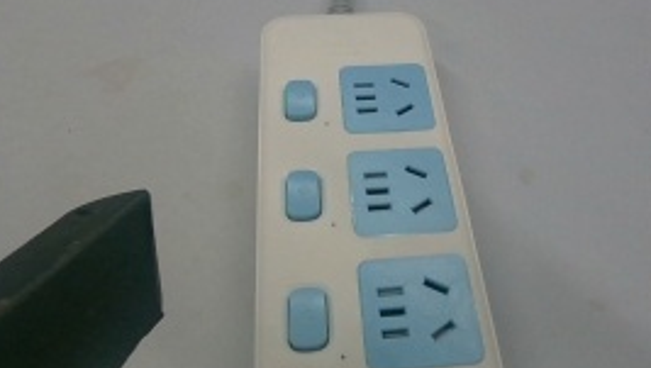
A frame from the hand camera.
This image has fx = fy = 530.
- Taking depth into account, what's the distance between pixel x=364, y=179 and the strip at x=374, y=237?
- ~0.022 metres
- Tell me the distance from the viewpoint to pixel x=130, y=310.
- ~0.085 metres
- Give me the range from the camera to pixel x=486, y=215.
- ~0.206 metres
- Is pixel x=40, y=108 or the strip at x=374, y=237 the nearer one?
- the strip at x=374, y=237
